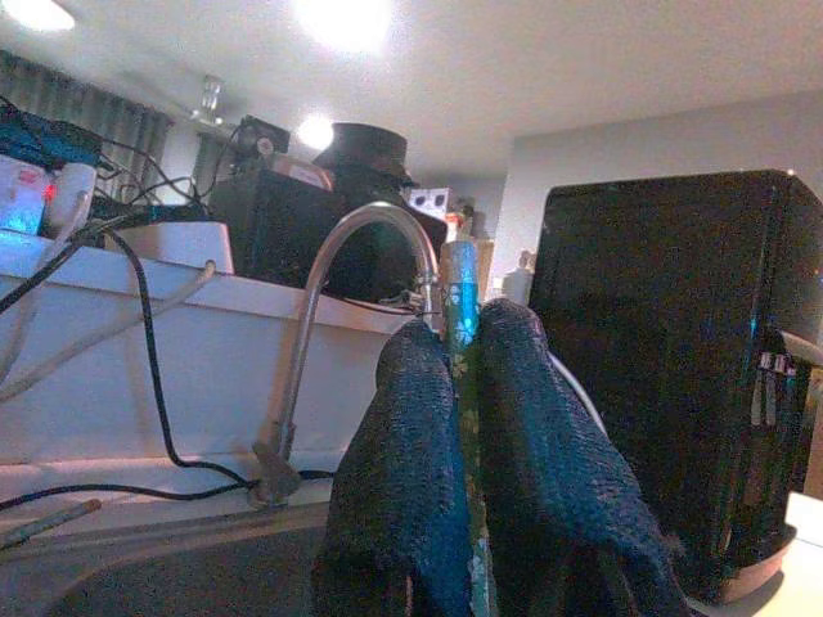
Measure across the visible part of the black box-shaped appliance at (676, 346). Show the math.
Physical span ≈ 38.8 cm
Edge pixels: (676, 176), (676, 564)
Apparent span = 564 − 176 = 388 px
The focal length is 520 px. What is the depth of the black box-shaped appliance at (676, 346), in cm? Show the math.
Distance = focal length × physical span / apparent span = 520 × 38.8 / 388 = 52.0 cm
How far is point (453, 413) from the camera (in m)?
0.072
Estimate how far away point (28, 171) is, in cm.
42.8
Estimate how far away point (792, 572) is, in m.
0.607
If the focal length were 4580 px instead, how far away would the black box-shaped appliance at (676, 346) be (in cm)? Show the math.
Distance = focal length × physical span / apparent span = 4580 × 38.8 / 388 = 458.0 cm
